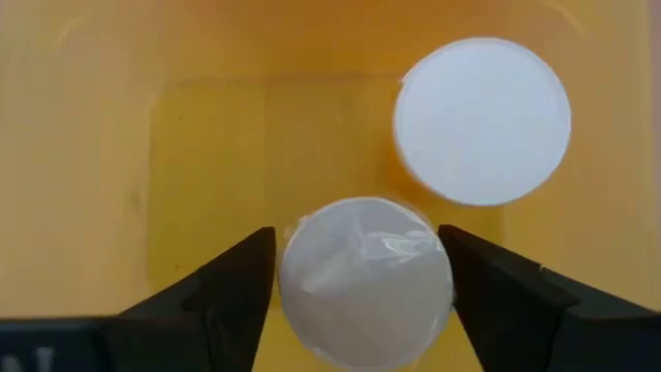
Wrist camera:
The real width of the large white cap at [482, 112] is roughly 4 cm.
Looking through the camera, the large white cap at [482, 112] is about 9 cm away.
